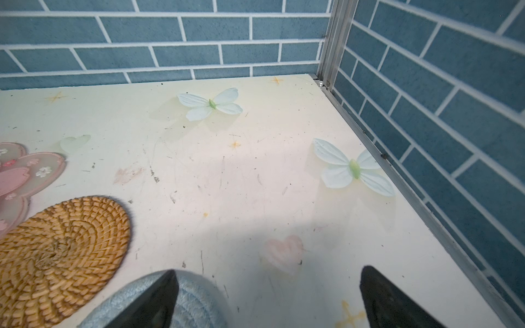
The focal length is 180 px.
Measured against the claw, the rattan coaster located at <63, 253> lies left.
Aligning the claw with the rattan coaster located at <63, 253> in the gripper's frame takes 175 mm left and 43 mm down.
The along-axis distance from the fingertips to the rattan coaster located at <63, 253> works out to 48 mm.
